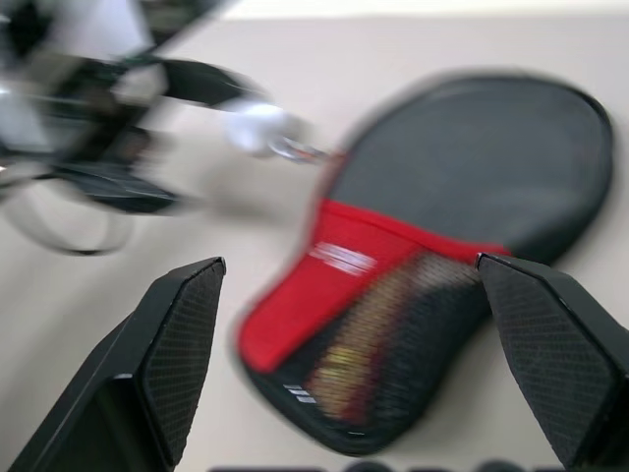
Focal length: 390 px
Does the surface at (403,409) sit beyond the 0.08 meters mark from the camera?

Yes

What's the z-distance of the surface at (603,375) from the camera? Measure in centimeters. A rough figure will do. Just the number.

6

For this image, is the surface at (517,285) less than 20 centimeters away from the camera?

Yes

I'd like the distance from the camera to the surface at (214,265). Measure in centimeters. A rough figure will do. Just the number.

10

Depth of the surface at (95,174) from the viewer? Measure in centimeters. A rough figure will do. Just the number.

20

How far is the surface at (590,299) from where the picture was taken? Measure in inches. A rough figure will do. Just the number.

3

